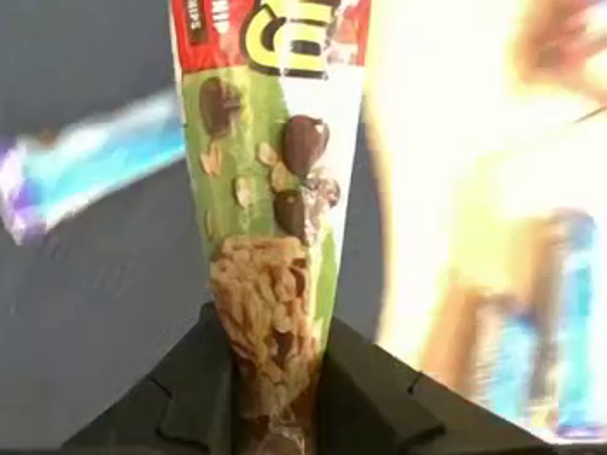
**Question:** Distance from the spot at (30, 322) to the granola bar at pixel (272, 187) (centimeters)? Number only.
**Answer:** 19.3

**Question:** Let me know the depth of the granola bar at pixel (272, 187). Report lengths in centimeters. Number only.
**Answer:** 7.7

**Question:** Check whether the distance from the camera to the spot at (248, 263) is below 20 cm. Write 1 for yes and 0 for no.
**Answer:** 1

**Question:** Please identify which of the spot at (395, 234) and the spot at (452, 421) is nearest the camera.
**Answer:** spot at (452, 421)

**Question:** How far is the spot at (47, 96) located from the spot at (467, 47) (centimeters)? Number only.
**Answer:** 23.6

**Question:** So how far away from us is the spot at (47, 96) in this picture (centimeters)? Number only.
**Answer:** 24.0

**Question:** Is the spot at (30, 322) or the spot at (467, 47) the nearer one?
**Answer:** spot at (30, 322)

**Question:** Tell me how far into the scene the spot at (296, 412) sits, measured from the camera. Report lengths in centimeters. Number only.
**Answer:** 8.6

